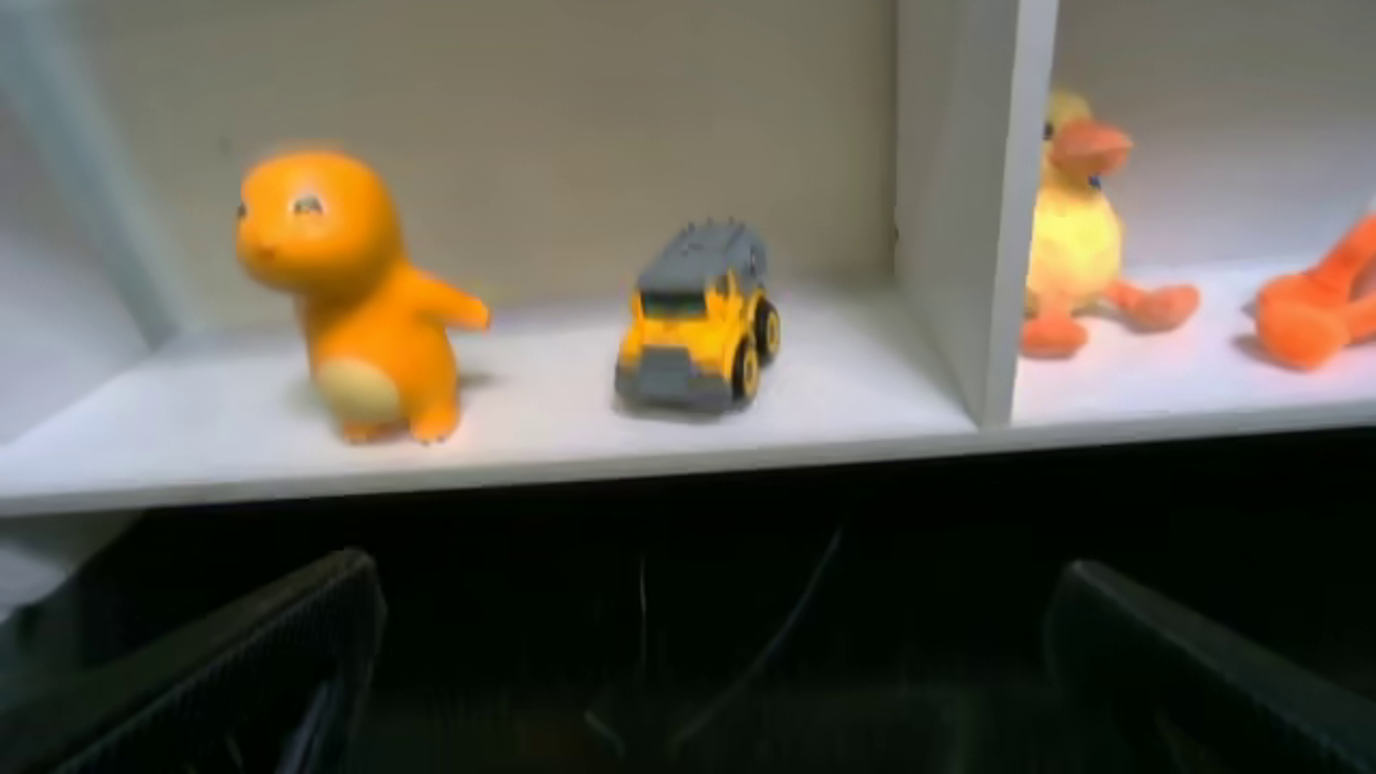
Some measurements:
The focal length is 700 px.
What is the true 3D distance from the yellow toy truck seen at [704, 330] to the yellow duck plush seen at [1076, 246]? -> Approx. 189mm
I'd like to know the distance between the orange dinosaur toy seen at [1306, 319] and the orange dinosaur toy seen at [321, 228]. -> Approx. 412mm
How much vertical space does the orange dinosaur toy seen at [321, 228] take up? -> Approx. 133mm
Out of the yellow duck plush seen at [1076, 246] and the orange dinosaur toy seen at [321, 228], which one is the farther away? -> The yellow duck plush
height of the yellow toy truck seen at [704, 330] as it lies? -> Approx. 70mm
